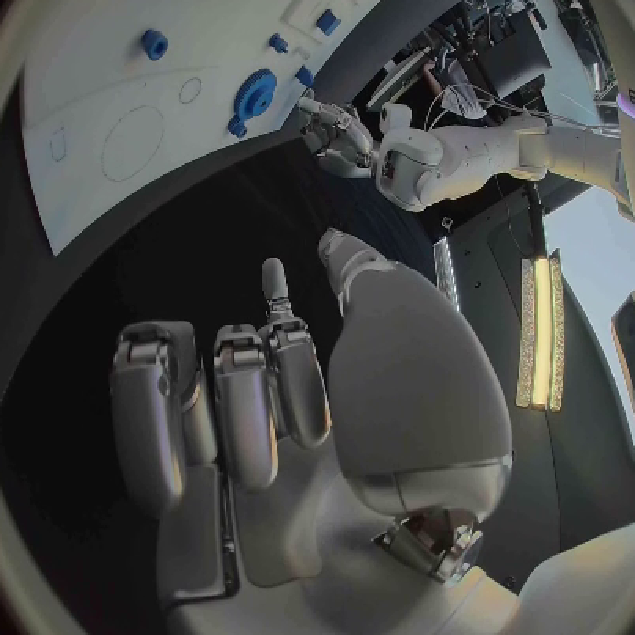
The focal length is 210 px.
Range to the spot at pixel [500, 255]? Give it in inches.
60.5 in or so.
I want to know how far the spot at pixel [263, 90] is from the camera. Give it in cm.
The camera is 19.5 cm from the spot at pixel [263, 90].
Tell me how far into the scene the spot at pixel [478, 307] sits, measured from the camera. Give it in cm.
Estimated at 155.9 cm.
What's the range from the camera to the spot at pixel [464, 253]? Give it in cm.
193.0 cm from the camera.
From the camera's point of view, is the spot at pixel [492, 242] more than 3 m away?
Nope.
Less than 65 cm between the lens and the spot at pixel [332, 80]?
Yep.
